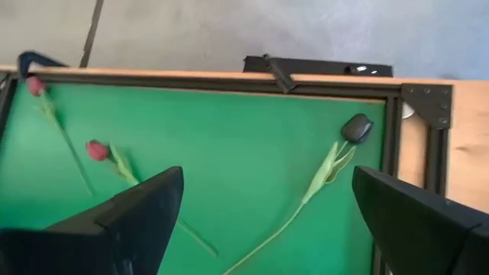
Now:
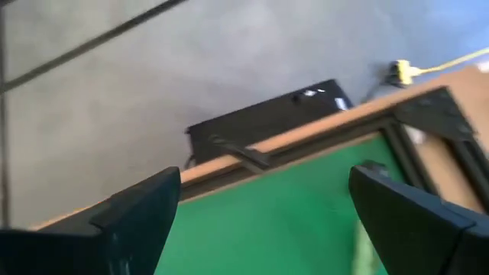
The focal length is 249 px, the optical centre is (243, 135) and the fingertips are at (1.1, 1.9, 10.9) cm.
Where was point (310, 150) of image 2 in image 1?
[328, 92]
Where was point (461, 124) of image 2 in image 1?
[445, 118]
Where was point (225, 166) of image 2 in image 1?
[263, 79]
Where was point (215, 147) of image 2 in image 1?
[265, 62]
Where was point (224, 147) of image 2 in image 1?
[271, 66]
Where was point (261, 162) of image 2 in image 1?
[289, 86]
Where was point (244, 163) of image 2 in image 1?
[277, 81]
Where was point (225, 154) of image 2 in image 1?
[267, 72]
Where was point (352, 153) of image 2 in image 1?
[356, 106]
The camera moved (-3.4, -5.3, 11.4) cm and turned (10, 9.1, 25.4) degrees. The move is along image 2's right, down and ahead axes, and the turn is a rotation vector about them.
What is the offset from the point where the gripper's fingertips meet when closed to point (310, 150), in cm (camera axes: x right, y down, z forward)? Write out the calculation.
Same point in image 1: (328, 92)
Lens distortion: small
Corrected for the turn = (328, 92) rotated by (-10, -9.1, -25.4) degrees = (270, 113)
Disparity in x = 270 - 310 = -40 px
Pixels from centre = 270 - 243 = 27 px
Depth = (focal length * move right - pixels from centre * move ahead) / disparity = (249 * (-3.4) - 27 * 11.4) / (-40) = (-846.6 - 307.8) / (-40) = -1154.4 / (-40) = 28.9 cm
Right of the camera = (x - centre x) * depth / focal length = (310 - 243) * 28.9 / 249 = 7.8 cm
Down from the camera = (y - centre y) * depth / focal length = (150 - 135) * 28.9 / 249 = 1.7 cm
From the fingertips = (right, down, depth) - fingertips = (7.8, 1.7, 28.9) - (1.1, 1.9, 10.9) = (6.7, -0.2, 18.0) cm
Is that point where the fingertips would close? no
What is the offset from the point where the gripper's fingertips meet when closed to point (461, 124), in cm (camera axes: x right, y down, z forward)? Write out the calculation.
Same point in image 1: (445, 118)
Lens distortion: small
Corrected for the turn = (445, 118) rotated by (-10, -9.1, -25.4) degrees = (370, 93)
Disparity in x = 370 - 461 = -91 px
Pixels from centre = 370 - 243 = 127 px
Depth = (focal length * move right - pixels from centre * move ahead) / disparity = (249 * (-3.4) - 127 * 11.4) / (-91) = (-846.6 - 1447.8) / (-91) = -2294.4 / (-91) = 25.2 cm
Right of the camera: about 22.3 cm
Down from the camera: about -1.1 cm
From the fingertips = (right, down, depth) - fingertips = (22.3, -1.1, 25.2) - (1.1, 1.9, 10.9) = (21.2, -3.0, 14.3) cm
Is that point where the fingertips would close? no
